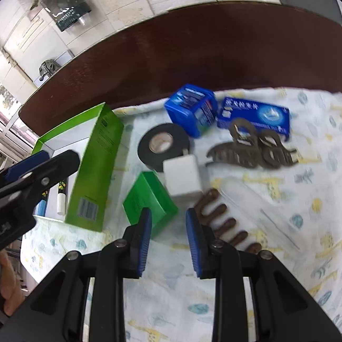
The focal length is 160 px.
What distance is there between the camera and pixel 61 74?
207 mm

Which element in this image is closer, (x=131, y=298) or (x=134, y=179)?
(x=131, y=298)

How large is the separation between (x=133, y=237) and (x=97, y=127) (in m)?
0.20

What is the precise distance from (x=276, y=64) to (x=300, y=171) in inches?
6.14

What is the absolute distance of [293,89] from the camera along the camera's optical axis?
0.18 metres

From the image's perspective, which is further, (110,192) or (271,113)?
(110,192)

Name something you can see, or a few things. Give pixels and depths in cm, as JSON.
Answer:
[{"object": "charger", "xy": [184, 176], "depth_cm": 17.8}, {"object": "green box", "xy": [147, 199], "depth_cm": 16.3}, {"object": "brown comb", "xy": [224, 224], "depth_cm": 15.9}]

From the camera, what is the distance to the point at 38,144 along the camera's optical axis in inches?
12.93

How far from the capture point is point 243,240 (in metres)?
0.14

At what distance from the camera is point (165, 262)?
16.3 centimetres

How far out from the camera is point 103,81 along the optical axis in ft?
0.75

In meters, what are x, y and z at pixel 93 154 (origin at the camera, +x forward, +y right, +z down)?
(0.214, -0.112, -0.024)

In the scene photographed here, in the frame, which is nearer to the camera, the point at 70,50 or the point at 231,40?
the point at 231,40

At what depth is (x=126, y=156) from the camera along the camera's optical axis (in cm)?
26.0

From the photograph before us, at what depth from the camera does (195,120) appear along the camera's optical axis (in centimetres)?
19.9

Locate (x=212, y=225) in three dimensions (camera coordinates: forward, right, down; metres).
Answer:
(0.168, 0.046, 0.060)

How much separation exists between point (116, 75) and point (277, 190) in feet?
0.94

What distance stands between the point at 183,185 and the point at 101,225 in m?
0.14
